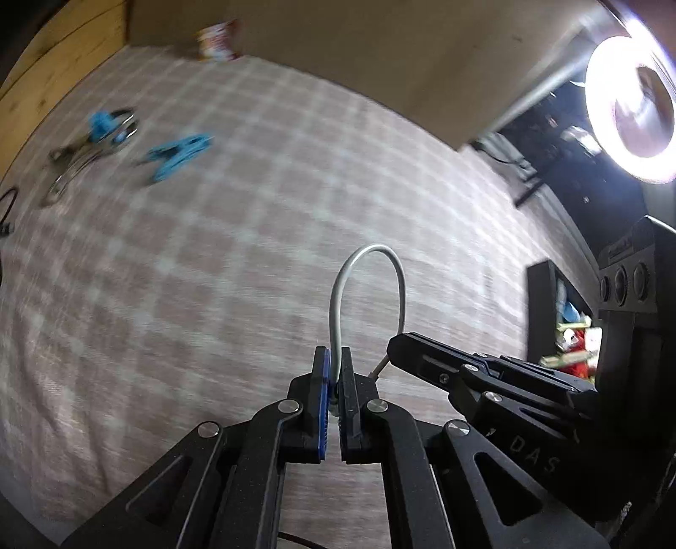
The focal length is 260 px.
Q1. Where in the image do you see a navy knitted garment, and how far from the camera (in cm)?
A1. not in the image

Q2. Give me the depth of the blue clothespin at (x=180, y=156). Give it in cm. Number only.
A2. 16.0

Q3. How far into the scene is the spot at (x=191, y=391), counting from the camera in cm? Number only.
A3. 13.4

